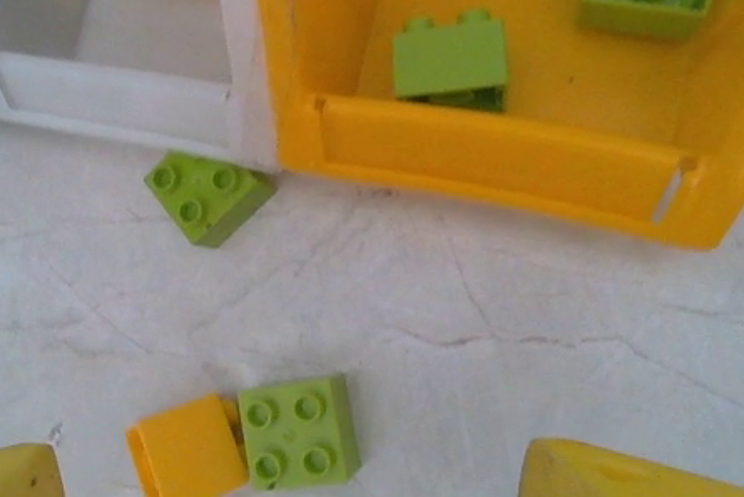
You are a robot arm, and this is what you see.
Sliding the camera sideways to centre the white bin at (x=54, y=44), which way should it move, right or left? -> Left
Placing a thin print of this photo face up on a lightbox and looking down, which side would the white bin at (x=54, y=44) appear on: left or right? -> Left
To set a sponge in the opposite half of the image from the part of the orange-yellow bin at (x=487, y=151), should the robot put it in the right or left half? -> Left
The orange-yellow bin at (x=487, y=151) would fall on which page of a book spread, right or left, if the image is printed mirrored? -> Left
